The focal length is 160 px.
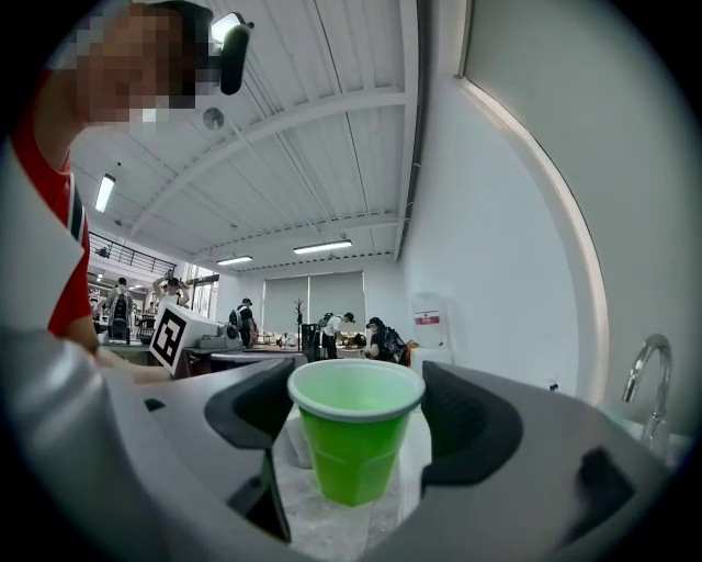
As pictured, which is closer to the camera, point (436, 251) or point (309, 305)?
point (436, 251)

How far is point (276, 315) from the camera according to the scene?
489.7 cm

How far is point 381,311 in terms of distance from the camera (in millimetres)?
4409

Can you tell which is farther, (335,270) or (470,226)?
(335,270)

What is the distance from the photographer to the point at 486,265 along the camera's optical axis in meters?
0.739

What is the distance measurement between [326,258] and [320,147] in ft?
10.952

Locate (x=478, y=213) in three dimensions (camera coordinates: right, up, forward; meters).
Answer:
(0.694, 0.380, 0.743)

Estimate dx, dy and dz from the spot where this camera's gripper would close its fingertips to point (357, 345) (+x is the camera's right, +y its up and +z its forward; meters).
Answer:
(0.126, -1.656, 4.226)

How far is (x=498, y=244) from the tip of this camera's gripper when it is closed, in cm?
88.5

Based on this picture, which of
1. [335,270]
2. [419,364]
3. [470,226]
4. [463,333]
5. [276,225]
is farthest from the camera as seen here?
[335,270]

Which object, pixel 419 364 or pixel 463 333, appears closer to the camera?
pixel 463 333

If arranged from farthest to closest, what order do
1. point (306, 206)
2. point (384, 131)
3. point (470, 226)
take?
point (306, 206)
point (384, 131)
point (470, 226)

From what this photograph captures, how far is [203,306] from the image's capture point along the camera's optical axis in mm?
5240

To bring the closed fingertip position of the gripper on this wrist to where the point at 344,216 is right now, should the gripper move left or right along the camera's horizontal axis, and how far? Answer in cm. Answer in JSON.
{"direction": "left", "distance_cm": 13.3}

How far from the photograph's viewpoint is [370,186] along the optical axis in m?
2.180

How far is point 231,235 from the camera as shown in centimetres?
316.0

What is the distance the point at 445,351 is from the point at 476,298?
0.568 meters

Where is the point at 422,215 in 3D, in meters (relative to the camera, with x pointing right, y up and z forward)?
(0.887, 0.844, 1.918)

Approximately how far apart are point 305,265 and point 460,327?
14.881 ft

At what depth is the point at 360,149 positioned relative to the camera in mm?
1593

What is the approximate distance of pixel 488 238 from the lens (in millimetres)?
693

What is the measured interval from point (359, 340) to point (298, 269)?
9.092 feet

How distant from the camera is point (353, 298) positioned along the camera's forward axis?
466.5 centimetres

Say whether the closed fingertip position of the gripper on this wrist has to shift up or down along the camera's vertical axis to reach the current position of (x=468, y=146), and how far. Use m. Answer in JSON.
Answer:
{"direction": "up", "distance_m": 0.814}

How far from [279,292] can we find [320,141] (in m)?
4.443

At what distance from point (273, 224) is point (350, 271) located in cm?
243.4

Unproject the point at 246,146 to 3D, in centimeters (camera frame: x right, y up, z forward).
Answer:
(-104.6, 133.8, 118.5)
